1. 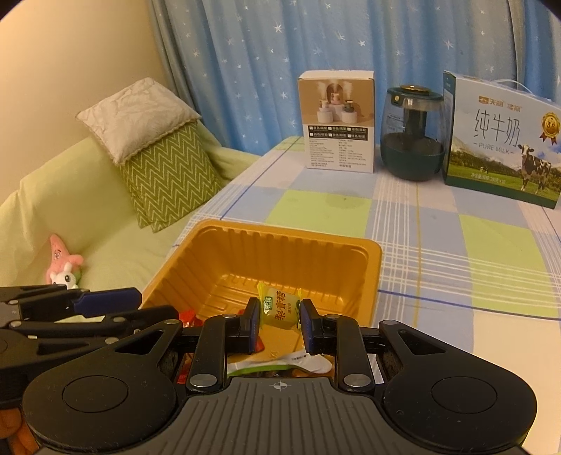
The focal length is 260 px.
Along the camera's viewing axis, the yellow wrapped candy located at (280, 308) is 143 mm out.
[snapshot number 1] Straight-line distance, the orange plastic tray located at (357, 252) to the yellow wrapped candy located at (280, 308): 132 mm.
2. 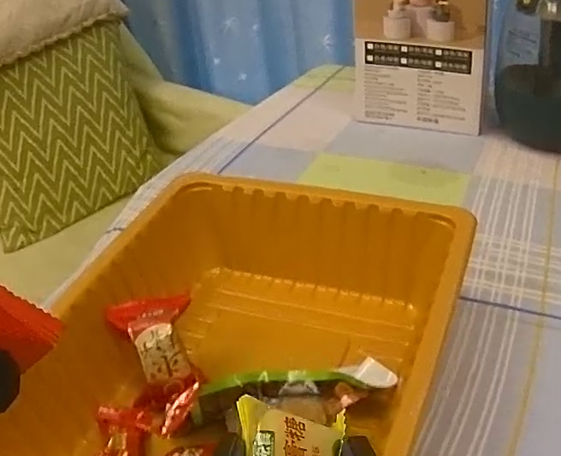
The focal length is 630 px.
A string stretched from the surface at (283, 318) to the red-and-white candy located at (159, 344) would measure 100 mm.
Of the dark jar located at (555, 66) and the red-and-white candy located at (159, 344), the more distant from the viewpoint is the dark jar.
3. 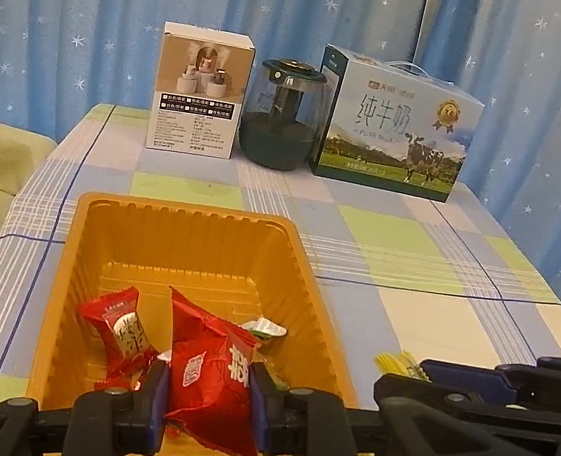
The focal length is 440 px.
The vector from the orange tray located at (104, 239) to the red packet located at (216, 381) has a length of 315 mm.
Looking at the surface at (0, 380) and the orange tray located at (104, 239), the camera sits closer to the surface at (0, 380).
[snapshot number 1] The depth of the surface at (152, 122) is 898 mm.
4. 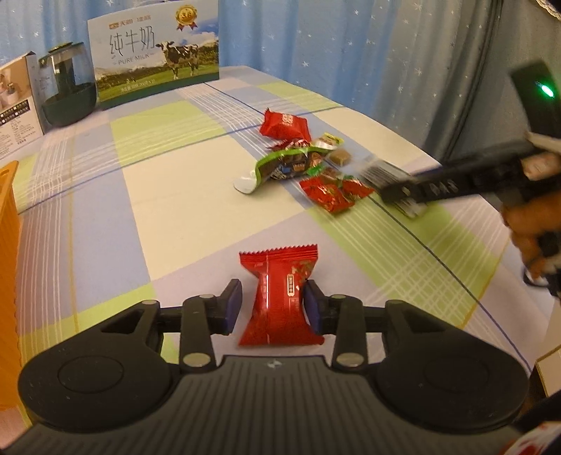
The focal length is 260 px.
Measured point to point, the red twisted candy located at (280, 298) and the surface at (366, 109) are 1076 mm apart.
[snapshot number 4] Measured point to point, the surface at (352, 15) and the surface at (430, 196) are 852 mm apart.
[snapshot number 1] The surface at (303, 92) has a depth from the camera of 409 mm.
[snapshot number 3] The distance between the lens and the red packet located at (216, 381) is 129 mm.
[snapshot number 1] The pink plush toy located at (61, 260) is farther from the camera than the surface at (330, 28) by 258 mm.
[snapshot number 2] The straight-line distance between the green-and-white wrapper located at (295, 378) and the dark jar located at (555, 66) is 428 mm.
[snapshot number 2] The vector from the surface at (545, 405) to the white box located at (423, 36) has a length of 401 mm.
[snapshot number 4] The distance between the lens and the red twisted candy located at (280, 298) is 140 mm.
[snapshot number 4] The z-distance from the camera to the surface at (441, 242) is 222 mm.
